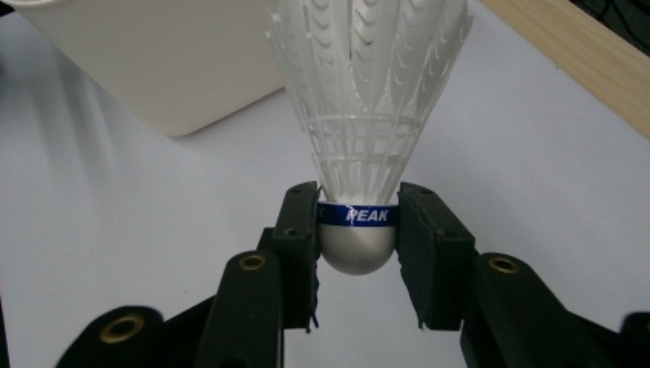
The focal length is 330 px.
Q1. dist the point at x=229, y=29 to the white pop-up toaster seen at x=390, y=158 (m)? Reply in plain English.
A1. I don't see a white pop-up toaster.

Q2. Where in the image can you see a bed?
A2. I can't see the bed here.

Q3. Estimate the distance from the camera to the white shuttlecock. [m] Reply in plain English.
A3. The camera sees the white shuttlecock at a depth of 0.079 metres.

